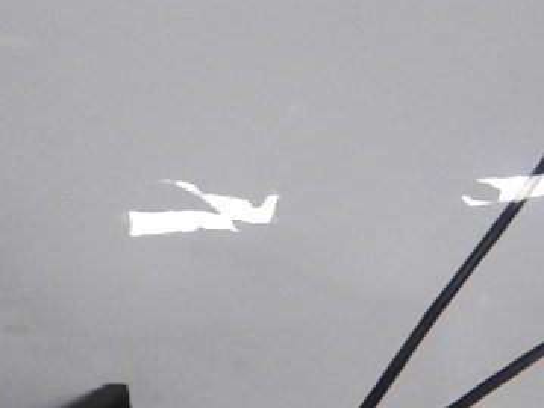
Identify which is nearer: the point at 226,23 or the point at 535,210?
the point at 226,23

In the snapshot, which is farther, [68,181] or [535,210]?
[535,210]

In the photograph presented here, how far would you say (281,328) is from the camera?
12.8 cm

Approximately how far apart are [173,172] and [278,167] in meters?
0.017

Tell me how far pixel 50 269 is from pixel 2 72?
2.9 cm

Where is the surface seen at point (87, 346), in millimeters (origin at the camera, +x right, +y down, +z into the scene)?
(-28, 22, 119)

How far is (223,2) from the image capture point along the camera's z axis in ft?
0.381

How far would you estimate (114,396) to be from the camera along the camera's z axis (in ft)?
0.352

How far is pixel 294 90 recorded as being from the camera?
0.400 feet

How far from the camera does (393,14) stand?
0.125m

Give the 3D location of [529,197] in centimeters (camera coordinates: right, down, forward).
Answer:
(4.9, -0.1, 14.0)

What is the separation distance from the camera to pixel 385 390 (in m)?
0.136

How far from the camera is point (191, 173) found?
0.119 meters

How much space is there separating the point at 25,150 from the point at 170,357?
0.127 ft

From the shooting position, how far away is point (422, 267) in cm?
13.5

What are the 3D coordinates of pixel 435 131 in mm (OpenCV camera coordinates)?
(29, -13, 131)

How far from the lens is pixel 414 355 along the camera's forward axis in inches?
5.40

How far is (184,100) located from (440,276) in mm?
57

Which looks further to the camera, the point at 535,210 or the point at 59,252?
the point at 535,210

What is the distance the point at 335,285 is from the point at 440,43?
0.046 metres
